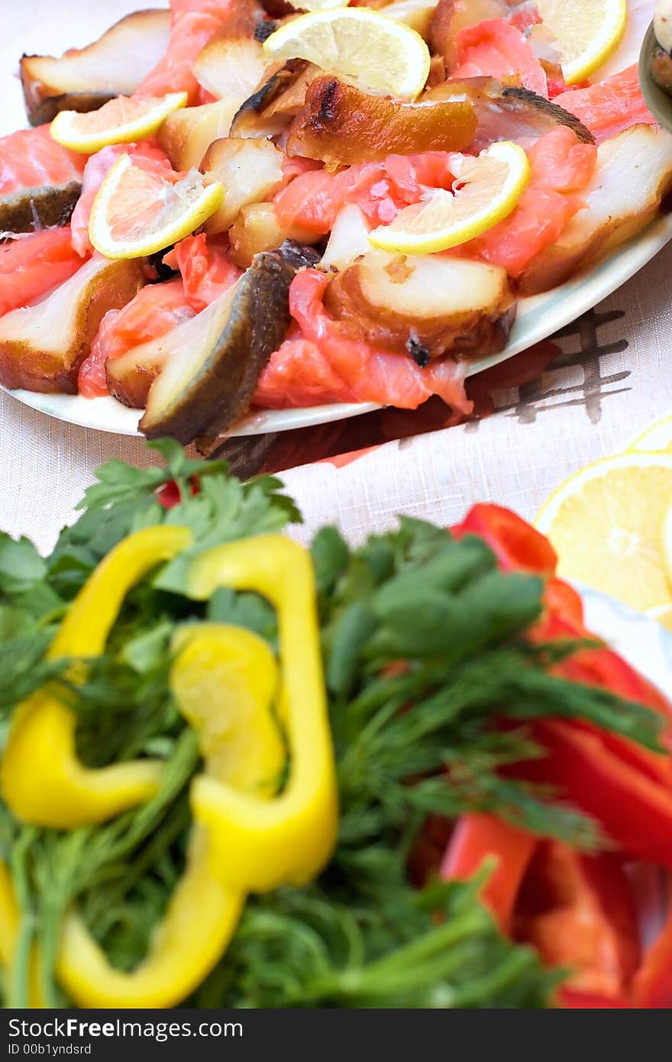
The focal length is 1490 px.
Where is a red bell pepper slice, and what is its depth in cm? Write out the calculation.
Pixel: (579, 922)
Endpoints: (550, 841), (612, 1005)
Size in the image = √((612 - 550)² + (1005 - 841)²) = 175 px
True size ≈ 3.2 cm
Depth = focal length · true size / size in the image = 1490 · 3.2 / 175 = 27.2 cm
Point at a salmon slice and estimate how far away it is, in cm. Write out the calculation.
Pixel: (347, 364)
Endpoints: (282, 345), (470, 403)
Size in the image = √((470 - 282)² + (403 - 345)²) = 197 px
True size ≈ 6.1 cm
Depth = focal length · true size / size in the image = 1490 · 6.1 / 197 = 46.1 cm
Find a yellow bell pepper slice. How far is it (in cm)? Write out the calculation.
Pixel: (200, 898)
Endpoints: (136, 1006), (253, 636)
Size in the image = √((253 - 136)² + (1006 - 636)²) = 388 px
True size ≈ 6.8 cm
Depth = focal length · true size / size in the image = 1490 · 6.8 / 388 = 26.1 cm
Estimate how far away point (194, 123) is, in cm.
55.3
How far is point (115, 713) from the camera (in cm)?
27.4
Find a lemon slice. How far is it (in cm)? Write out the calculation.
Pixel: (357, 49)
Endpoints: (276, 30), (427, 66)
Size in the image = √((427 - 276)² + (66 - 30)²) = 155 px
True size ≈ 5.5 cm
Depth = focal length · true size / size in the image = 1490 · 5.5 / 155 = 52.9 cm
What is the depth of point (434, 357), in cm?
45.6
